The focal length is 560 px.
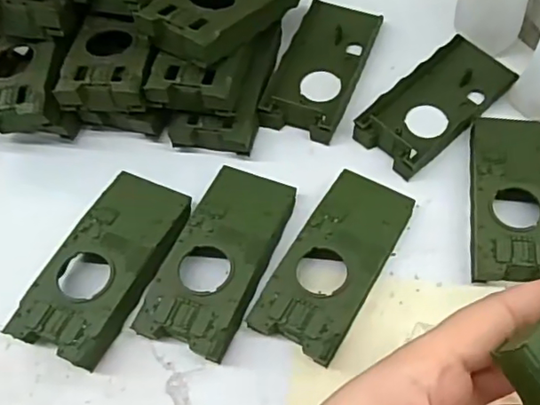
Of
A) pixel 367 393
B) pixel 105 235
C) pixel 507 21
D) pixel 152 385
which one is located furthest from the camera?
pixel 507 21

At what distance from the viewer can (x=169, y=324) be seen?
0.28 m

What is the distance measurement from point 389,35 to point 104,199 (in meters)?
0.21

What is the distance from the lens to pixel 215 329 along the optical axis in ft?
0.89

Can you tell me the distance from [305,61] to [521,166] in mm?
152

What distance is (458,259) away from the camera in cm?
29.4

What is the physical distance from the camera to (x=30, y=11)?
0.34 m

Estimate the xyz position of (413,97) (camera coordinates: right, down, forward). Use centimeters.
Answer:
(9.1, -6.4, 35.0)

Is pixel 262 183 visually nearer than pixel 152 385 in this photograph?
No

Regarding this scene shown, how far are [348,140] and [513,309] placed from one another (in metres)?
0.19

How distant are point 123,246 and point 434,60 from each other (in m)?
0.22

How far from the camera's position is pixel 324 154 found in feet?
1.12

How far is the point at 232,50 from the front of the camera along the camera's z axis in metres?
0.33

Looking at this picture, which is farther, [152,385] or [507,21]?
[507,21]

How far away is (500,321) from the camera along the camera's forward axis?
0.559 feet

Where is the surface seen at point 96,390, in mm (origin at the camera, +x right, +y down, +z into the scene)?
(-85, 95, 284)

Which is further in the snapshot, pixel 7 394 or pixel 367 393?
pixel 7 394

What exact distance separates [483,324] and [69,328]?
0.20 m

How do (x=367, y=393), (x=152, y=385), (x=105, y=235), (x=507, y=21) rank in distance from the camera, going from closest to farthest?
1. (x=367, y=393)
2. (x=152, y=385)
3. (x=105, y=235)
4. (x=507, y=21)

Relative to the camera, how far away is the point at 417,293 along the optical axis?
0.29 metres

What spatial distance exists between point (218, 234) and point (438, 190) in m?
0.13

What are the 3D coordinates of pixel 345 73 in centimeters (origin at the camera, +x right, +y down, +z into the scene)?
(5.0, -8.1, 36.6)

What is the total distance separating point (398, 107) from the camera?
348mm
